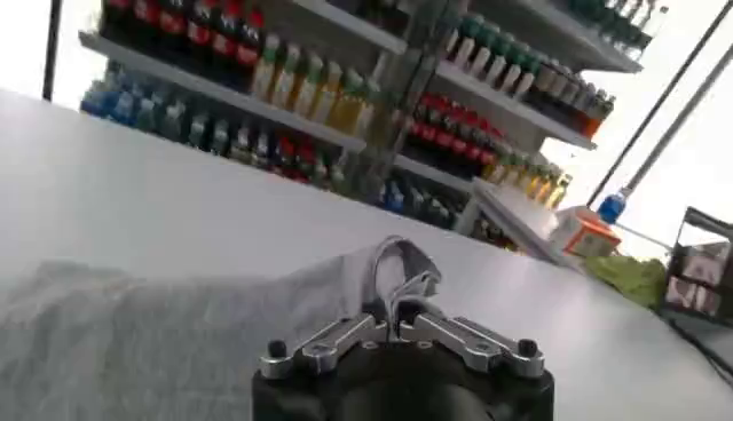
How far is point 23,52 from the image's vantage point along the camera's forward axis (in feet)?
5.041

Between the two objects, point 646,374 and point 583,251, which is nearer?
point 646,374

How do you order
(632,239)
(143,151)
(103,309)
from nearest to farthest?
(103,309), (143,151), (632,239)

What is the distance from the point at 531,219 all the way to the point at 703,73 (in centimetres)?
213.4

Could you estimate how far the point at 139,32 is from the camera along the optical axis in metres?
1.094

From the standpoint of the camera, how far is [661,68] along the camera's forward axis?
6.656 feet

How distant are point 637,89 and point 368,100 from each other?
166.9 centimetres

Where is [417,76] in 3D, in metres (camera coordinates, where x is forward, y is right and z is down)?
(1.187, 0.157, -0.439)

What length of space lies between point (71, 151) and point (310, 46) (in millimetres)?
1279

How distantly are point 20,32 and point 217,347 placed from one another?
6.476 feet

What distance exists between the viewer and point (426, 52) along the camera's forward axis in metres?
1.167

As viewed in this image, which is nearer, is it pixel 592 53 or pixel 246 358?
pixel 246 358

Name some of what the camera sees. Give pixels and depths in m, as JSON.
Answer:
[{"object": "shirt", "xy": [139, 333], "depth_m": 0.239}]

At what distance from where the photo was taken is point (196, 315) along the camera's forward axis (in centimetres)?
26.2

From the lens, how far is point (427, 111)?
1410 mm

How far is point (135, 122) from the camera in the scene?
3.833 ft

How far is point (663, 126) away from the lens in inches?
96.78

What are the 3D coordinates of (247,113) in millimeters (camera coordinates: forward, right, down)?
(1411, -448, -380)
